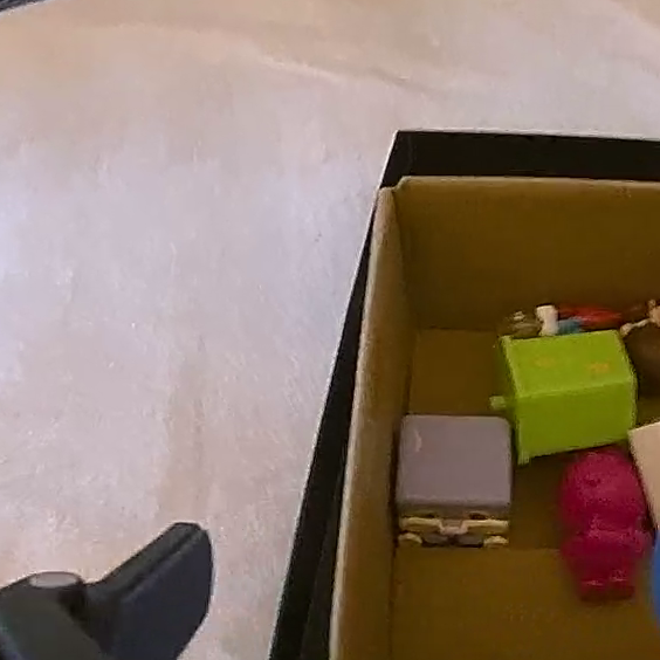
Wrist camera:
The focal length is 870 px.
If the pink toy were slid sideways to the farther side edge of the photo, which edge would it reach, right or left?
left
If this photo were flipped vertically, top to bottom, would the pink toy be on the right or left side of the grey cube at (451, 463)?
right
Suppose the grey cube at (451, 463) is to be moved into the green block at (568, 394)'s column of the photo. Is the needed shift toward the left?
no
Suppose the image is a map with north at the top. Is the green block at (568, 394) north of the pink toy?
yes
